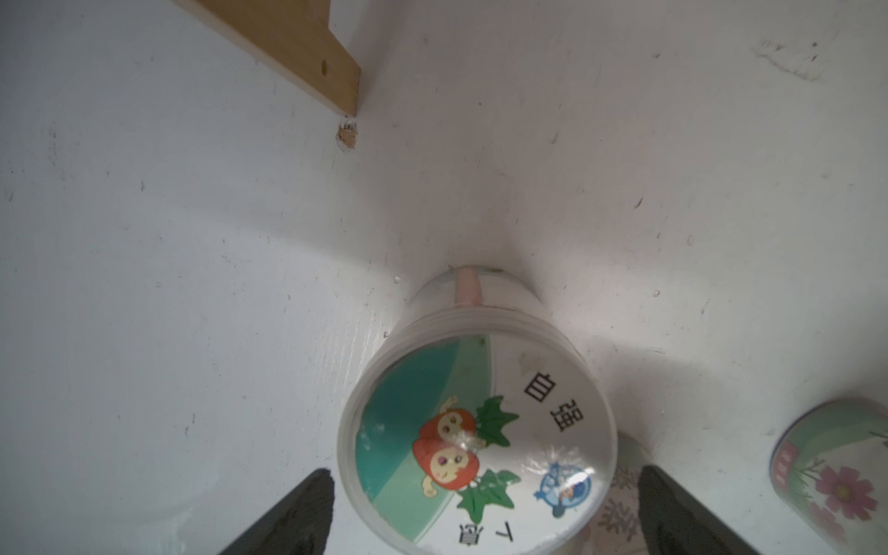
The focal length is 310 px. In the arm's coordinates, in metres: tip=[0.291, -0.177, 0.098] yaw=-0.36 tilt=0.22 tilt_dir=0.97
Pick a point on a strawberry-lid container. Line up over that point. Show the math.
Strawberry-lid container: at (475, 431)
Spot straight below the gripper: (472, 474)
Error right in the picture ~ 0.000 m
Error up in the picture ~ 0.016 m
Picture right, in the arm's axes = (cos(yaw), sin(yaw)) = (cos(-0.36), sin(-0.36)) = (0.936, -0.352)
Picture up, in the arm's axes = (-sin(yaw), cos(yaw)) = (0.352, 0.936)
Move = error right * picture right + error up * picture up = 0.000 * (0.936, -0.352) + 0.016 * (0.352, 0.936) = (0.006, 0.015) m
Target = tip + move = (0.291, -0.177) + (0.006, 0.015) = (0.297, -0.162) m
Distance to move = sqrt(0.006**2 + 0.015**2) = 0.016 m
Lined up before the move (within 0.02 m)? 0.016 < 0.02, so yes
